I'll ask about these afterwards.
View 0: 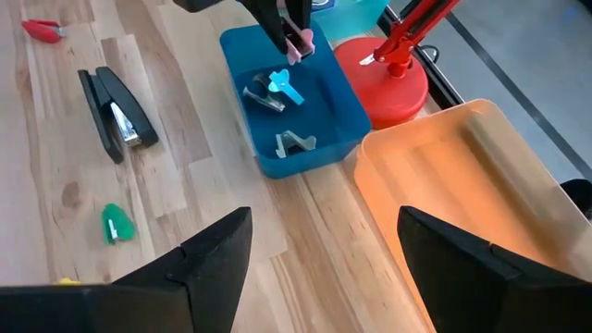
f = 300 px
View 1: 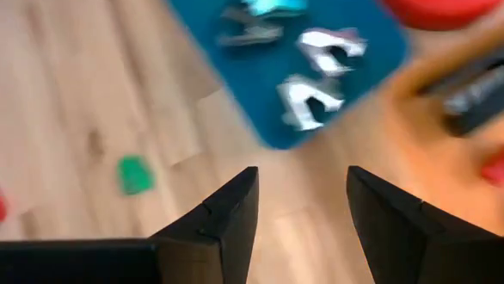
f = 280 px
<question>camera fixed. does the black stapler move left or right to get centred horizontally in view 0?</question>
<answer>right</answer>
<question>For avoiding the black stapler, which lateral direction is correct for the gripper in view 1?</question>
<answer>left</answer>
